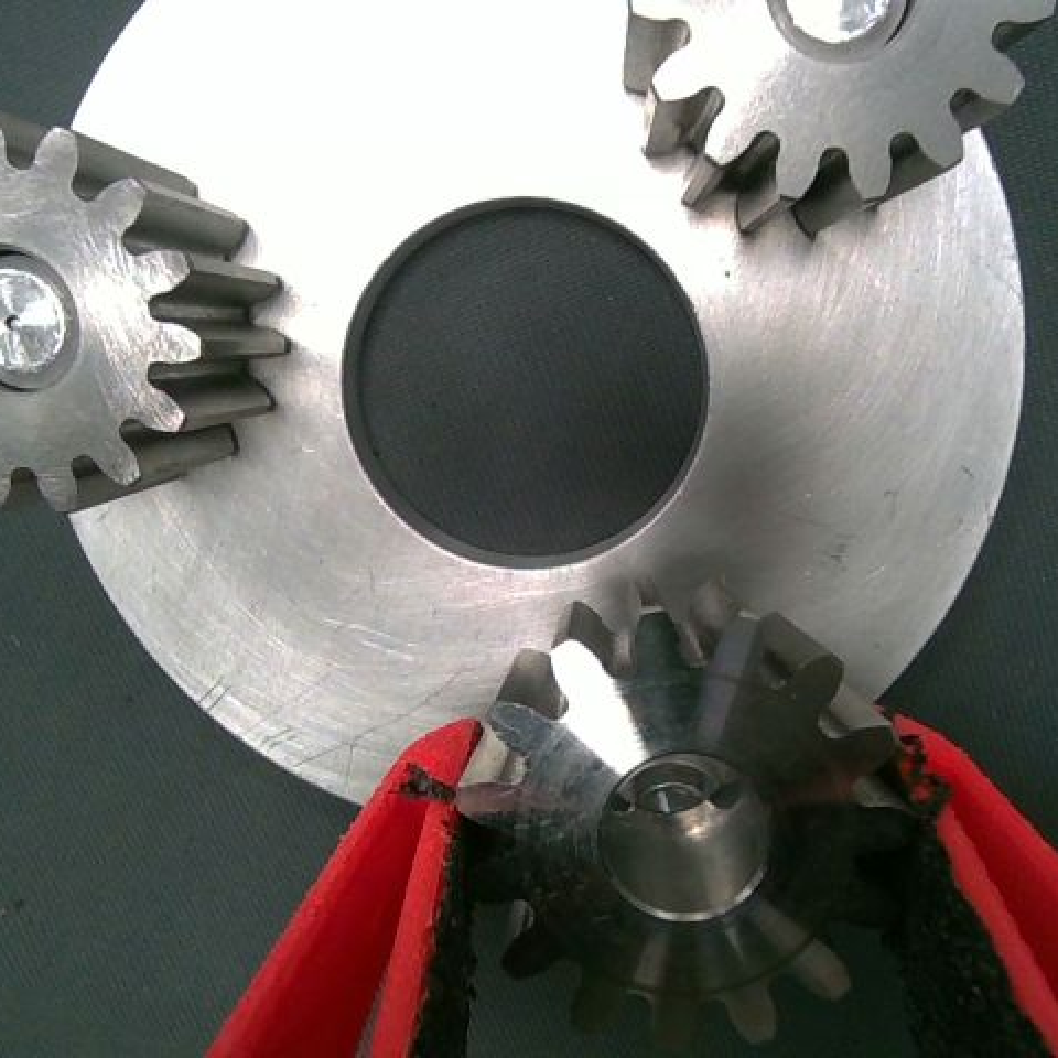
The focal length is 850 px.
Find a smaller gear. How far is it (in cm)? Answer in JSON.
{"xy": [67, 331], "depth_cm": 9.2}
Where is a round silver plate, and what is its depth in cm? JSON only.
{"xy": [342, 122], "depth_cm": 11.1}
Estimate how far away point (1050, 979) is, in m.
0.067
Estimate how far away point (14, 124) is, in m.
0.089
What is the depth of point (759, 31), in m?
0.084
